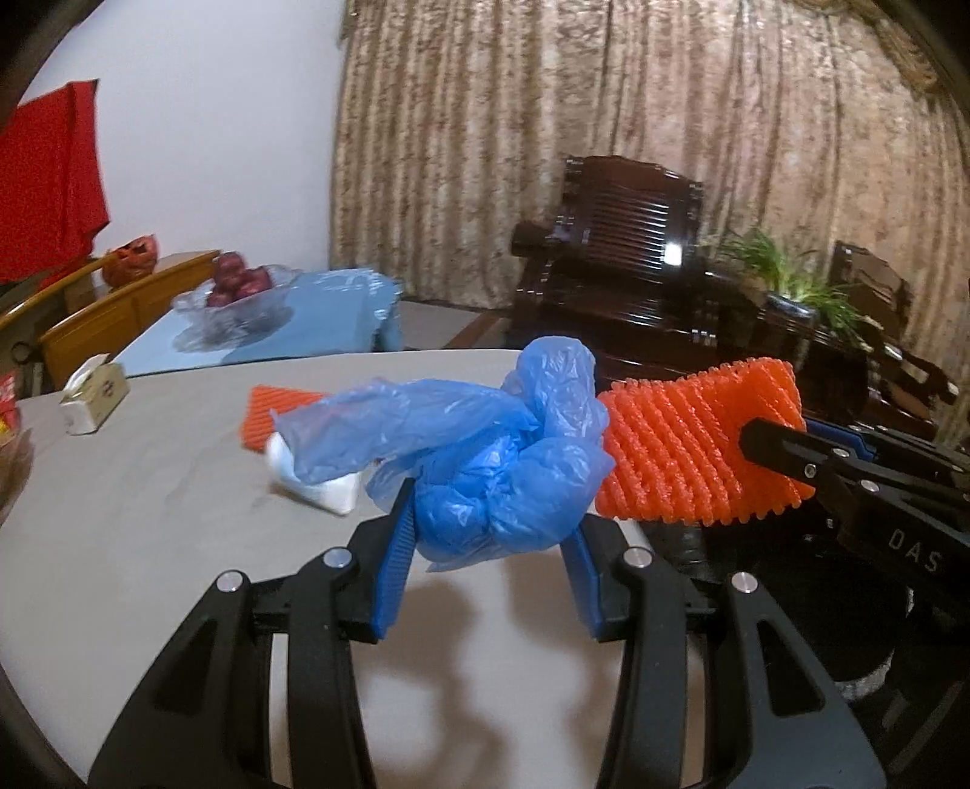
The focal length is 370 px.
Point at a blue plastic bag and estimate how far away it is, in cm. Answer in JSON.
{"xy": [510, 464], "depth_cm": 10.0}
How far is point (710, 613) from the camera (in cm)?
5.9
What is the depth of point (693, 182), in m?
1.389
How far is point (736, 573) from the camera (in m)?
0.063
